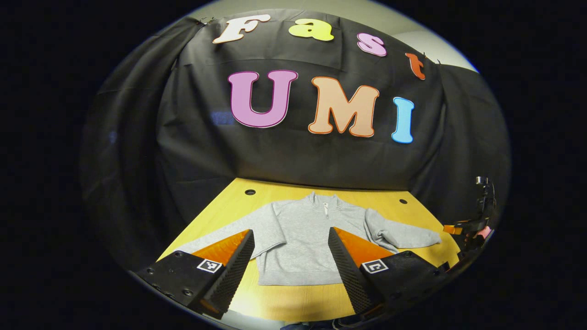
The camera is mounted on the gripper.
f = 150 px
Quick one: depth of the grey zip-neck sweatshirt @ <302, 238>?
41.8 cm, roughly.

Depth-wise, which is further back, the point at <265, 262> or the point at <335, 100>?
Farther: the point at <335, 100>

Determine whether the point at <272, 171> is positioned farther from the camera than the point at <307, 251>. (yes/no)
Yes

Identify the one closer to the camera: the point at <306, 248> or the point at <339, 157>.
Closer: the point at <306, 248>

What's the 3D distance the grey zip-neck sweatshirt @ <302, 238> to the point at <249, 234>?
About 34.7 cm, straight-line.

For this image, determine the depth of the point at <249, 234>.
The depth is 12.7 cm.

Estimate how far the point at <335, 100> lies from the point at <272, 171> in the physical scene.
48.3 cm

